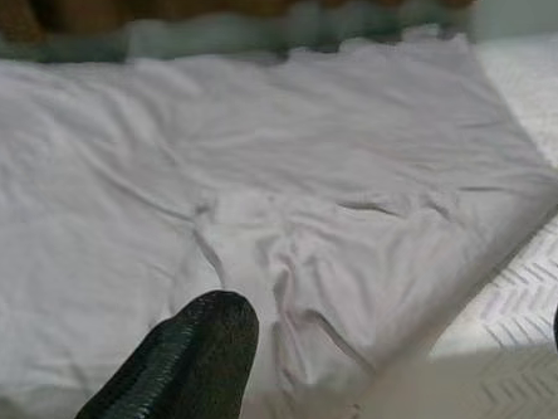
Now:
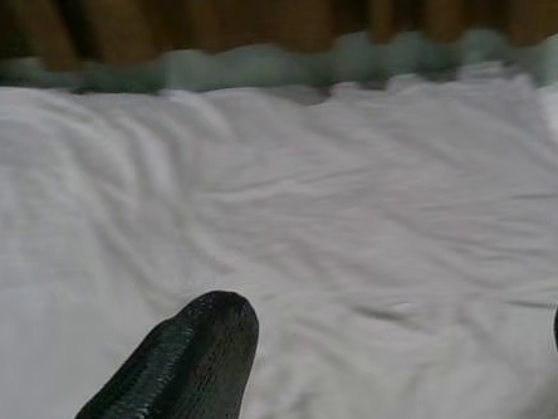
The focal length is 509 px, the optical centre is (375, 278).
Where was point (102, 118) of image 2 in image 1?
[75, 85]
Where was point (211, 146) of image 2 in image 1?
[186, 104]
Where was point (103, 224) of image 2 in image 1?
[101, 169]
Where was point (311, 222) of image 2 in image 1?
[289, 156]
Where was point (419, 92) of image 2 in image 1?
[369, 52]
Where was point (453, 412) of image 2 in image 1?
[428, 259]
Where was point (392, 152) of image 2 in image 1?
[352, 101]
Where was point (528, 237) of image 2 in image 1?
[474, 154]
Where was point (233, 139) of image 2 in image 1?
[205, 97]
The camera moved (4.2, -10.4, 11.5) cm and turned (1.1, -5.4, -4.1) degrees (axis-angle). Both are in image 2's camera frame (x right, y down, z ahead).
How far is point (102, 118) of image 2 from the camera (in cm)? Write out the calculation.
Same point in image 1: (75, 85)
Lens distortion: small
Without the rotation = (75, 85) rotated by (-1.1, 5.4, 4.1) degrees = (151, 87)
Parallax in x = 151 - 102 = 49 px
Pixels from centre = 151 - 375 = -224 px
Depth = (focal length × move right - pixels from centre × move ahead) / parallax = (509 × 4.2 - (-224) × 11.5) / 49 = (2137.8 - (-2576)) / 49 = 4713.8 / 49 = 96.2 cm
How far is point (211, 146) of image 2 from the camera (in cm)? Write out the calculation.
Same point in image 1: (186, 104)
Lens distortion: small
Without the rotation = (186, 104) rotated by (-1.1, 5.4, 4.1) degrees = (252, 109)
Parallax in x = 252 - 211 = 41 px
Pixels from centre = 252 - 375 = -123 px
Depth = (focal length × move right - pixels from centre × move ahead) / parallax = (509 × 4.2 - (-123) × 11.5) / 41 = (2137.8 - (-1414.5)) / 41 = 3552.3 / 41 = 86.6 cm
